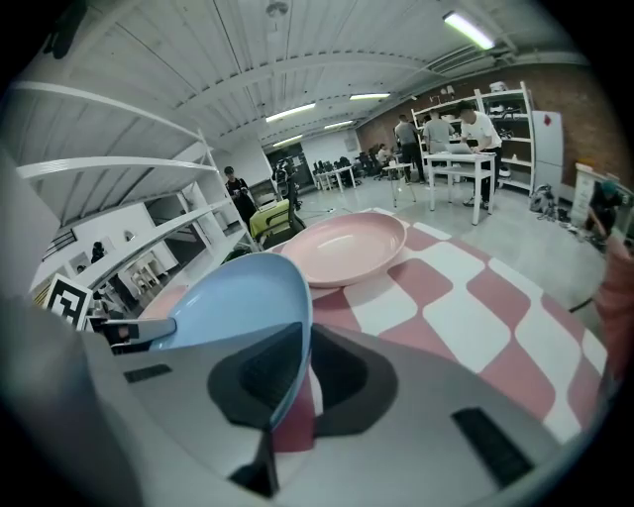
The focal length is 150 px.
Question: Depth of the spot at pixel (207,290) from the viewer?
Answer: About 22.2 cm

Question: Tell me: the spot at pixel (383,248) or the blue plate located at (234,296), which is nearer the camera?
Answer: The blue plate located at (234,296)

Question: Is the spot at pixel (209,326) more distant from the camera than 29 cm? Write 1 for yes and 0 for no.
Answer: 0

